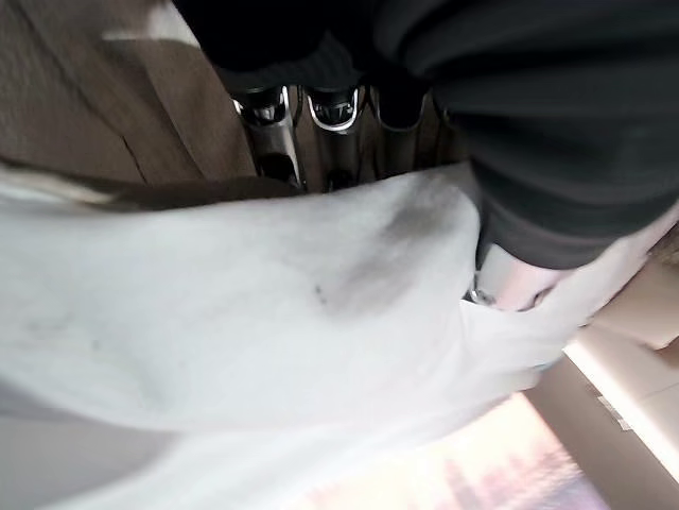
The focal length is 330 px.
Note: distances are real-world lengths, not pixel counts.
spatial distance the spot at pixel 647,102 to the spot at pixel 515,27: 4.7 centimetres
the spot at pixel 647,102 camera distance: 10.1 centimetres
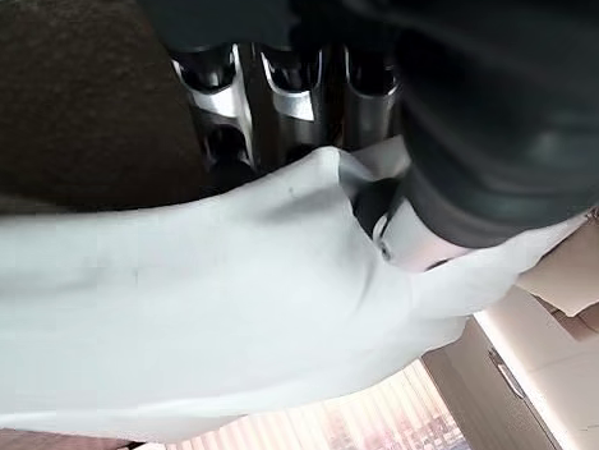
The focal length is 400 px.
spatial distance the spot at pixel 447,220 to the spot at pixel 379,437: 194.7 centimetres
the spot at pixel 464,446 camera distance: 171.6 centimetres
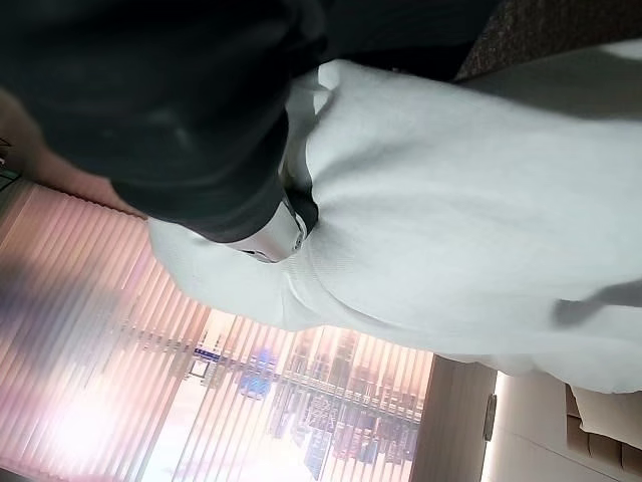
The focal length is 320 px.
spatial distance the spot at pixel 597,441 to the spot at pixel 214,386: 170.1 centimetres
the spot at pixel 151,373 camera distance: 179.9 centimetres
